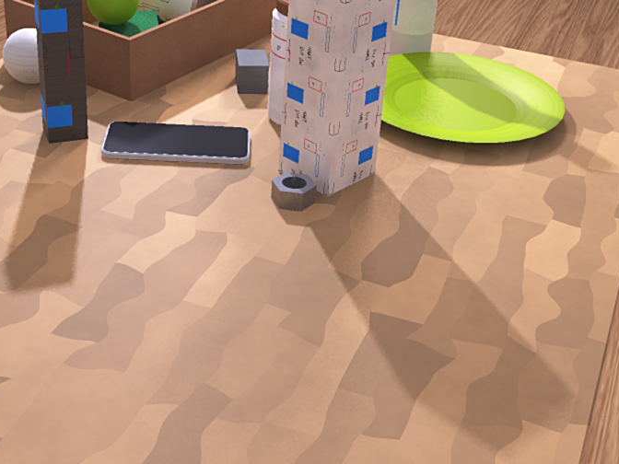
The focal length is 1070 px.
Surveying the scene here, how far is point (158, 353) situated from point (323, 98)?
0.317m

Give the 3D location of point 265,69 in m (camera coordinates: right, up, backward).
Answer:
(-0.051, 0.190, -1.249)

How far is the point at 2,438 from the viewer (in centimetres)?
74.9

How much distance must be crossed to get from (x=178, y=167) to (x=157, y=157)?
0.024 metres

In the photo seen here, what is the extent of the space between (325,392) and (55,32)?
0.486 meters

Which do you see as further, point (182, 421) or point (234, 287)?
point (234, 287)

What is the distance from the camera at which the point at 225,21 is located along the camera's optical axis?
1.328m

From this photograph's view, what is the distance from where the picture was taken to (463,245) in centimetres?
101.0

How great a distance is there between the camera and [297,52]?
3.367 ft

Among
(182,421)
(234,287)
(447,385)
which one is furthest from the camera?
(234,287)

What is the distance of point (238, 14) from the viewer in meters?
1.347

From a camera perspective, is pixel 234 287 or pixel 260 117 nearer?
pixel 234 287

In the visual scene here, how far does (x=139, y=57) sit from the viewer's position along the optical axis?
3.969 feet

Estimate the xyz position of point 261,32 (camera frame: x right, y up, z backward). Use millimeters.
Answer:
(-64, 263, -1407)

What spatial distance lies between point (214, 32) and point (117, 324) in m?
0.552

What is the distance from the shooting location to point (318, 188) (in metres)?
1.074

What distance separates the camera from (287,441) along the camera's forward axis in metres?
0.768
